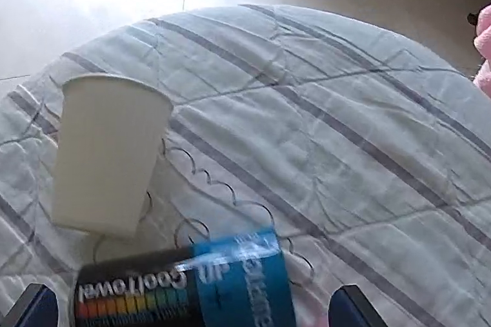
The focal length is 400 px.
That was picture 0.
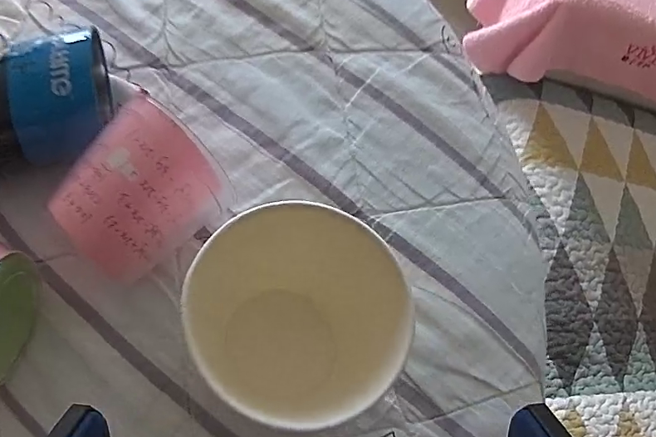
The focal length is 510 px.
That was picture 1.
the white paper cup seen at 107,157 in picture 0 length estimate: 3.6 inches.
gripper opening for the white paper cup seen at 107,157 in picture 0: 2.4 inches.
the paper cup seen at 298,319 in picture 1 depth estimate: 9.4 inches.
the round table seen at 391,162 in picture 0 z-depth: 9.5 inches.
